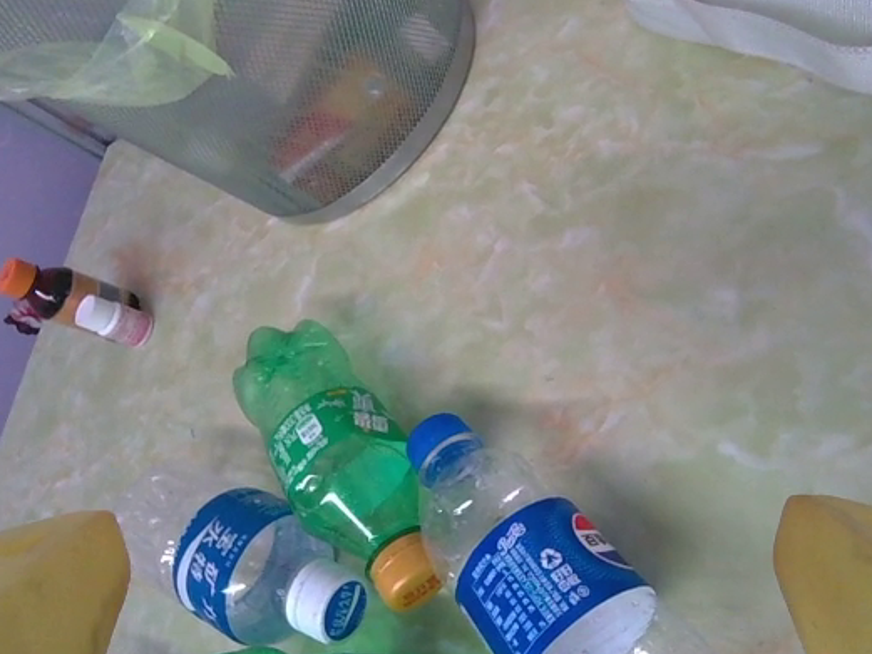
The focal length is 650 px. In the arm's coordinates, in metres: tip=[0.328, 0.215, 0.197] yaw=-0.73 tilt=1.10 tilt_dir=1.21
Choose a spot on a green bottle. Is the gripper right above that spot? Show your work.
Green bottle: at (323, 457)
Where the gripper would land: (759, 613)
Error right in the picture ≈ -0.147 m
Error up in the picture ≈ 0.066 m
Picture right, in the arm's axes = (cos(yaw), sin(yaw)) = (cos(-0.73), sin(-0.73)) = (0.745, -0.667)
Picture up, in the arm's axes = (-sin(yaw), cos(yaw)) = (0.667, 0.745)
Move = error right * picture right + error up * picture up = -0.147 * (0.745, -0.667) + 0.066 * (0.667, 0.745) = (-0.065, 0.147) m
Goal = tip + move = (0.328, 0.215) + (-0.065, 0.147) = (0.263, 0.362) m
Length of the move = sqrt((-0.065)^2 + 0.147^2) = 0.161 m
Lined up (within 0.02 m)? 0.161 >= 0.02, so no
